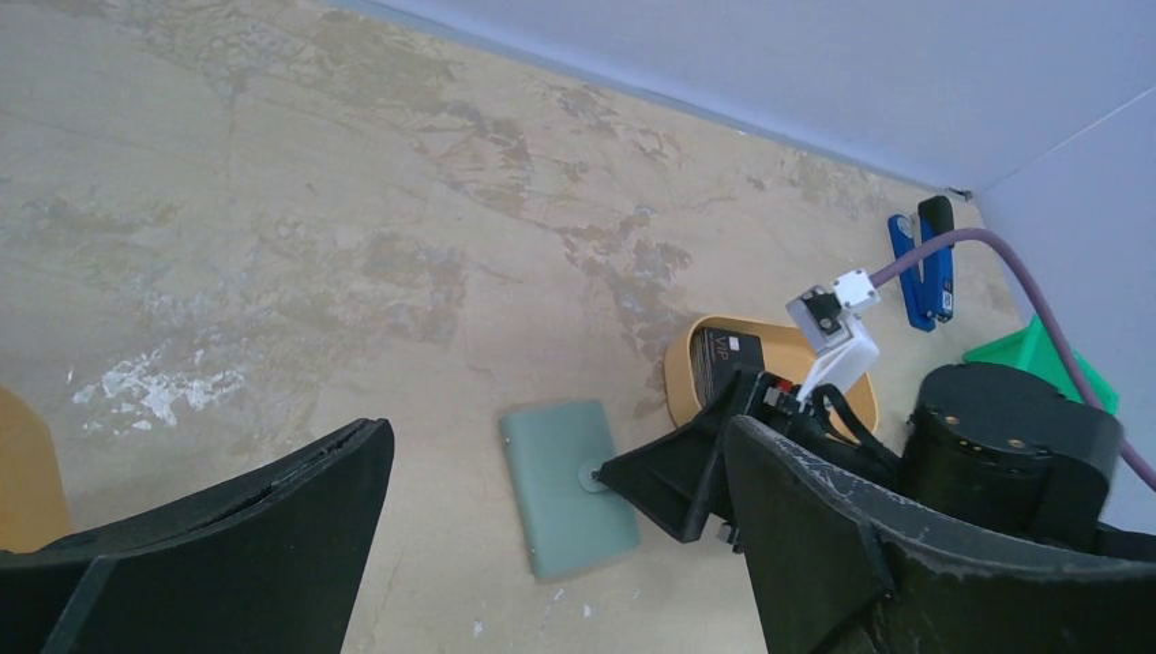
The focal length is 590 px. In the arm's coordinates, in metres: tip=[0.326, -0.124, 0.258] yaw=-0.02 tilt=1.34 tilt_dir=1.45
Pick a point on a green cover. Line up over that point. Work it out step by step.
Green cover: at (580, 525)
Spot straight below the gripper: (406, 552)
Error right in the image ≈ 0.107 m
Error up in the image ≈ 0.021 m
Image right, in the arm's axes = (cos(yaw), sin(yaw)) = (cos(-0.02), sin(-0.02)) = (1.000, -0.020)
Image up, in the arm's axes = (-sin(yaw), cos(yaw)) = (0.020, 1.000)
Move = error right · image right + error up · image up = 0.107 · (1.000, -0.020) + 0.021 · (0.020, 1.000) = (0.107, 0.019) m
Target = tip + move = (0.326, -0.124) + (0.107, 0.019) = (0.433, -0.105) m
Length of the move = √(0.107² + 0.019²) = 0.109 m
Already lined up (within 0.02 m)? 0.109 ≥ 0.02, so no
